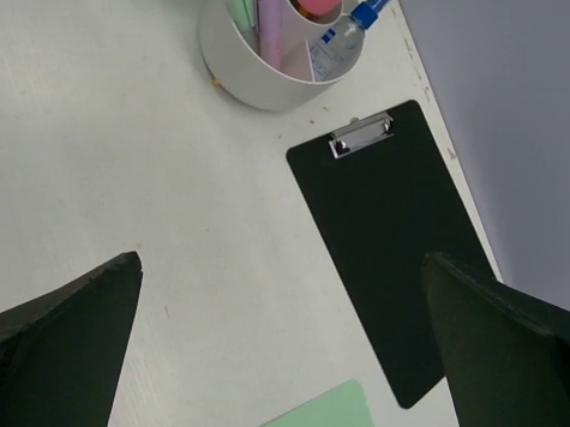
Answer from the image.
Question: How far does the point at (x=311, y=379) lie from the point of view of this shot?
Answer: 0.465 m

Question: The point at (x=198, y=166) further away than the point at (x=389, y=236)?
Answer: nope

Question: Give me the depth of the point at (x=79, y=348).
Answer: 0.107 m

